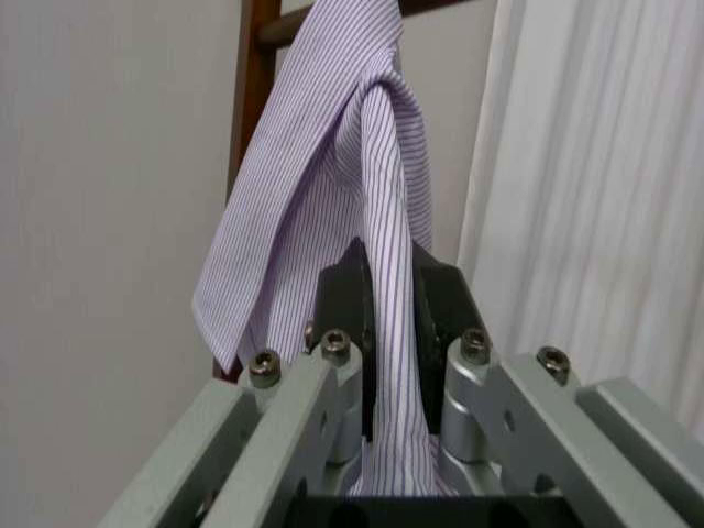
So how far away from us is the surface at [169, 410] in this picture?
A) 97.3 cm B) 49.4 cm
B
